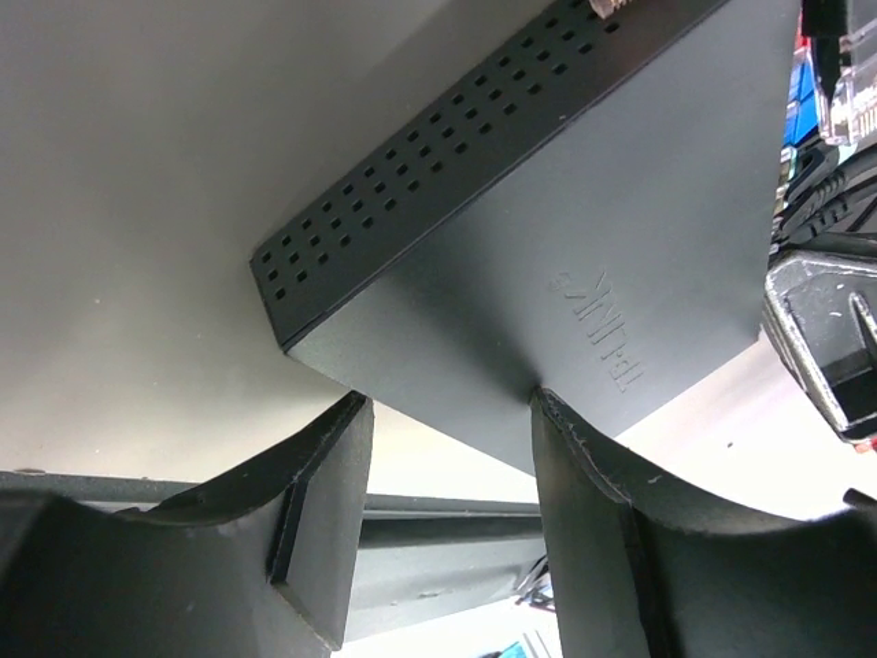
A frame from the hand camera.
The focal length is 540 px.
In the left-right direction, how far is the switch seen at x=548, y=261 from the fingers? It comes to 2.0 centimeters to the right.
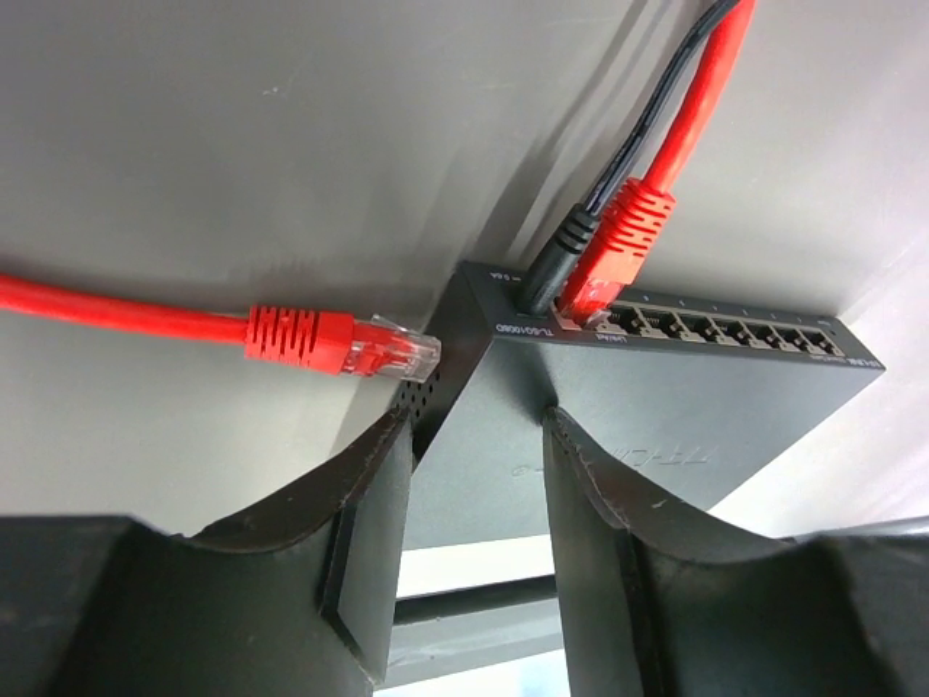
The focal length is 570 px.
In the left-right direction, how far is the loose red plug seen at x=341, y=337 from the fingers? It comes to 3.0 centimeters to the left.
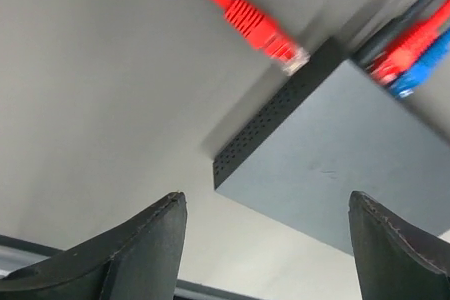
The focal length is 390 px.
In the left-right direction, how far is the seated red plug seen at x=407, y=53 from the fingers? It comes to 6.7 centimeters to the right.
